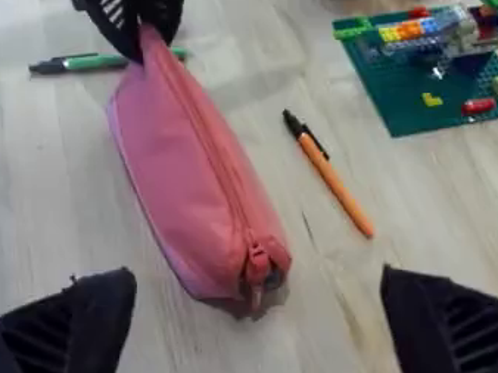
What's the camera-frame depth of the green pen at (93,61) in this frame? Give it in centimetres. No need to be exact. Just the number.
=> 51
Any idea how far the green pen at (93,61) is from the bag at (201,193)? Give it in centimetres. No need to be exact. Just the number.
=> 23
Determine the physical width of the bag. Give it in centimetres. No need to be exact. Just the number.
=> 9
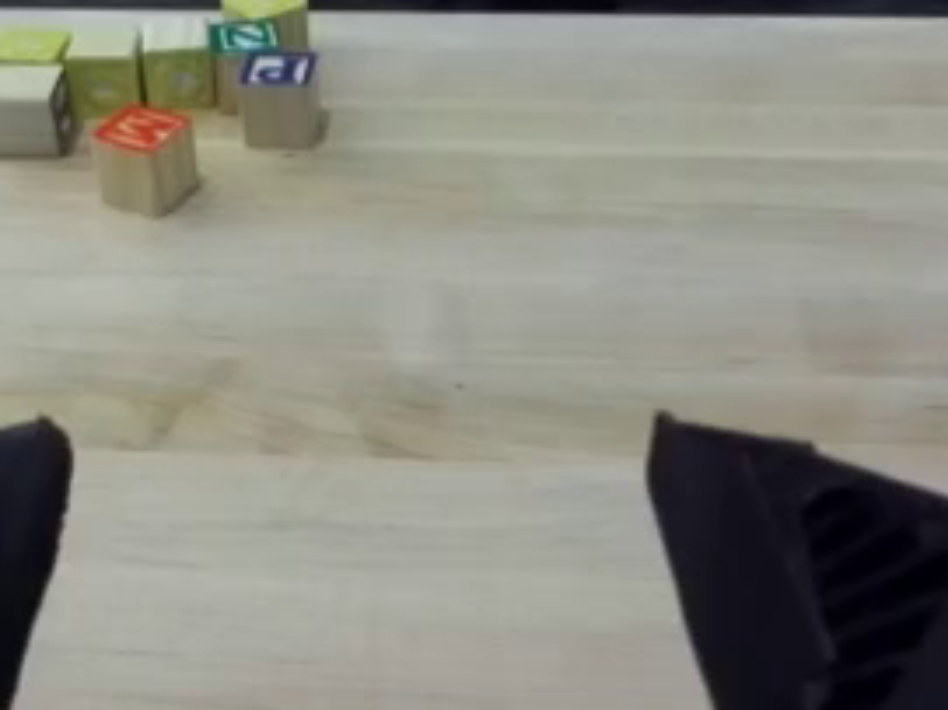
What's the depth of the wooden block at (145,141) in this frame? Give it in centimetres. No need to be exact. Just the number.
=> 49
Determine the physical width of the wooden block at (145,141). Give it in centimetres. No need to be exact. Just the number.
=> 4
